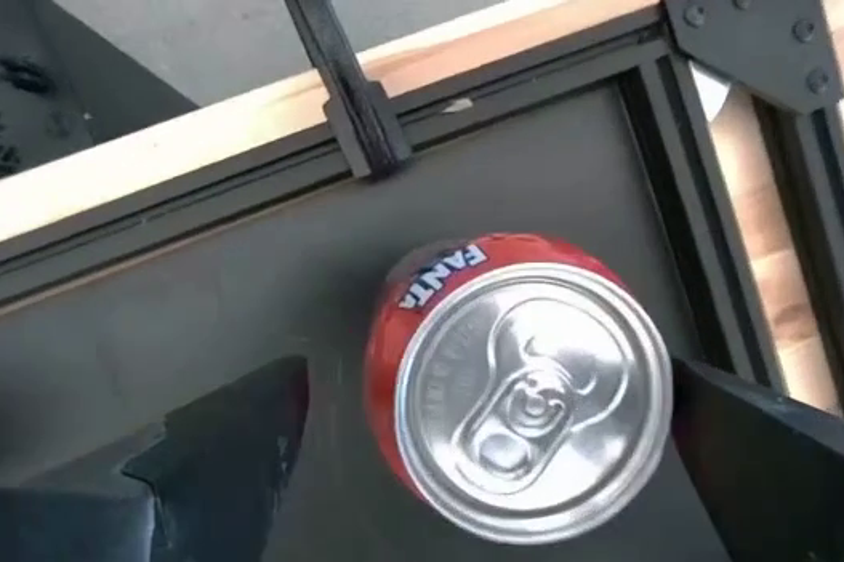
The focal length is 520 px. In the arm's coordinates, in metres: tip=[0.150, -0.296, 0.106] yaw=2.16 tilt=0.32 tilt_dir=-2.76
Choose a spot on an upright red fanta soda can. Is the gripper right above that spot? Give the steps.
Upright red fanta soda can: pixel (518, 385)
Where the gripper would land: (489, 376)
Error right in the image ~ 0.003 m
Error up in the image ~ 0.001 m
Image right, in the arm's axes = (cos(yaw), sin(yaw)) = (cos(2.16), sin(2.16)) = (-0.556, 0.831)
Image up, in the arm's axes = (-sin(yaw), cos(yaw)) = (-0.831, -0.556)
Move = error right * image right + error up * image up = 0.003 * (-0.556, 0.831) + 0.001 * (-0.831, -0.556) = (-0.002, 0.002) m
Target = tip + move = (0.150, -0.296) + (-0.002, 0.002) = (0.148, -0.294) m
Length of the move = sqrt((-0.002)**2 + 0.002**2) = 0.003 m
Lined up (within 0.02 m)? 0.003 < 0.02, so yes
